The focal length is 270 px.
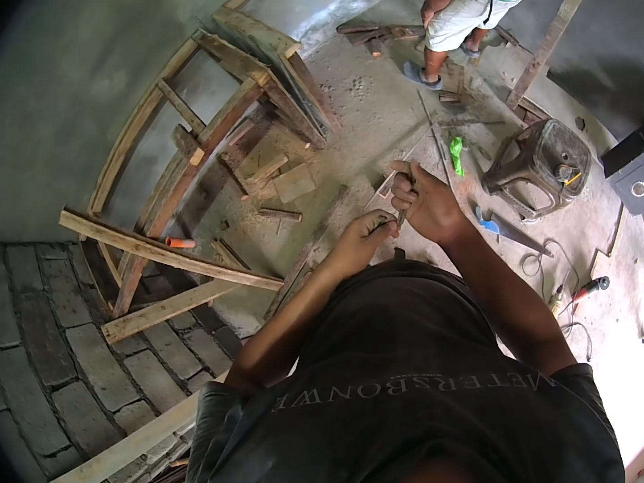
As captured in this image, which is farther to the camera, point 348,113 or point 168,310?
point 348,113

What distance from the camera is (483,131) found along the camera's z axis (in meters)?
1.213

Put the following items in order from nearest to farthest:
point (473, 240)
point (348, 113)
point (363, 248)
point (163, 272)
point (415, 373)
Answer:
1. point (415, 373)
2. point (473, 240)
3. point (363, 248)
4. point (348, 113)
5. point (163, 272)

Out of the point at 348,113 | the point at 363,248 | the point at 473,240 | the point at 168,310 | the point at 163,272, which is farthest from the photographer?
the point at 163,272

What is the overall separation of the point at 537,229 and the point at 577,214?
0.973 ft

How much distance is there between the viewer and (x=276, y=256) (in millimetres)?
1526

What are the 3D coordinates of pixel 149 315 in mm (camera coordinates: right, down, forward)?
(-811, 331, 1044)

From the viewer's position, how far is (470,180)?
123.1cm

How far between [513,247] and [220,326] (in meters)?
1.702

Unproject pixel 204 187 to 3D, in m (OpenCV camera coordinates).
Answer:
(-0.756, -0.335, 1.610)

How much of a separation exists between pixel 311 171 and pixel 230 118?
711 millimetres

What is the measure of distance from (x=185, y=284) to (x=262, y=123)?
1078mm

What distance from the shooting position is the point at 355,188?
1.399m

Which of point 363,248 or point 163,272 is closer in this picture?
point 363,248

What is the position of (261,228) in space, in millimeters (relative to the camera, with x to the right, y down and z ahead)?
(-346, -72, 1531)

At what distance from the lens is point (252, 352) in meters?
0.388

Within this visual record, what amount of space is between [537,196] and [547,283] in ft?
1.591

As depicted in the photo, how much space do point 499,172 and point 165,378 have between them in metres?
1.793

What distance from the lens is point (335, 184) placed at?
1430 millimetres

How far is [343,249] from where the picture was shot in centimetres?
40.8

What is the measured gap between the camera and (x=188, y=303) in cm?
121.5

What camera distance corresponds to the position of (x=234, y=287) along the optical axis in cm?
153.3

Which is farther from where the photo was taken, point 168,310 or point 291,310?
point 168,310
